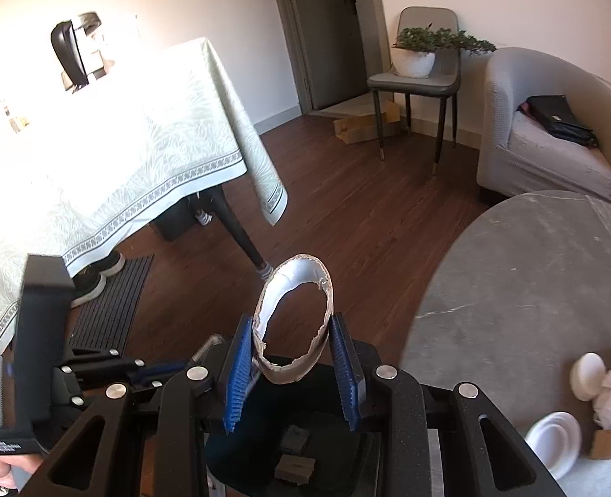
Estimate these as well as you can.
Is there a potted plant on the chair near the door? Yes, there is.
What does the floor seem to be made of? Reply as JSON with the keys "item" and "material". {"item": "floor", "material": "wood or wood-look boards"}
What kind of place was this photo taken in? It looks like a living and dining area in a home.
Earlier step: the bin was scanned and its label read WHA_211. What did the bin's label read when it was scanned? WHA_211
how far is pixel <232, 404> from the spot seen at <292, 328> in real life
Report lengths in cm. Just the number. 71.1
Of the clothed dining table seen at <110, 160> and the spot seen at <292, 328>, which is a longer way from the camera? spot seen at <292, 328>
